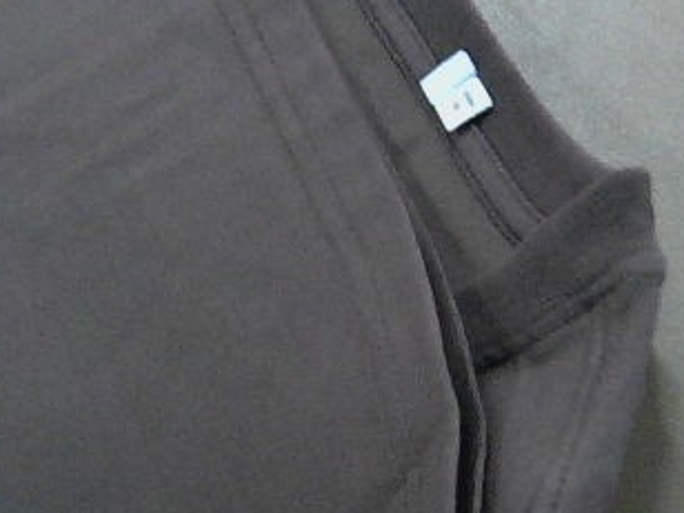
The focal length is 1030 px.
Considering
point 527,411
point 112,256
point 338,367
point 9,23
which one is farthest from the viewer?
point 9,23

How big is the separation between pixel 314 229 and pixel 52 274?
7.0cm

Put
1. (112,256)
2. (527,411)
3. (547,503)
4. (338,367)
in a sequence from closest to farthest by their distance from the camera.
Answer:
1. (547,503)
2. (527,411)
3. (338,367)
4. (112,256)

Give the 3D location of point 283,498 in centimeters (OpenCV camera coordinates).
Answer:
(-1.3, 5.5, 23.0)

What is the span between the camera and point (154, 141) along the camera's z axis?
0.901ft

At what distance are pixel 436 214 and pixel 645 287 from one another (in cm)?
5.3

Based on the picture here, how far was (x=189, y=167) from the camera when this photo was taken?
0.269 meters

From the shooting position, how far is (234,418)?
24.0 cm

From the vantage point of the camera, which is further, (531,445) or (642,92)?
(642,92)

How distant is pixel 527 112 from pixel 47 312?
0.130m

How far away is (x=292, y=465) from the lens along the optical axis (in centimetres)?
23.2

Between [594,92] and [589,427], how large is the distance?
88 millimetres

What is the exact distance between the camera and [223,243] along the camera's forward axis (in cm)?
25.8

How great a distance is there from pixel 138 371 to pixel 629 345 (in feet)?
0.381

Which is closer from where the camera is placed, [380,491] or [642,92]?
[380,491]

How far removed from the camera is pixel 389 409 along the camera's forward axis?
0.757 feet

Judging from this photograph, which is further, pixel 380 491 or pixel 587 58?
pixel 587 58

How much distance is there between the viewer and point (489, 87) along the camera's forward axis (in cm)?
25.5

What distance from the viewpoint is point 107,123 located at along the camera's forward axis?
280 mm

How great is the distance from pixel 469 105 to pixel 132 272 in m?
0.094

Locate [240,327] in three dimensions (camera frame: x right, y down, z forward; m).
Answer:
(-0.024, 0.017, 0.248)

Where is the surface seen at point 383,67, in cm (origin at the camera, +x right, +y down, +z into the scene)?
(1.1, -4.8, 26.7)

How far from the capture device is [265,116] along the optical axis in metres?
0.269
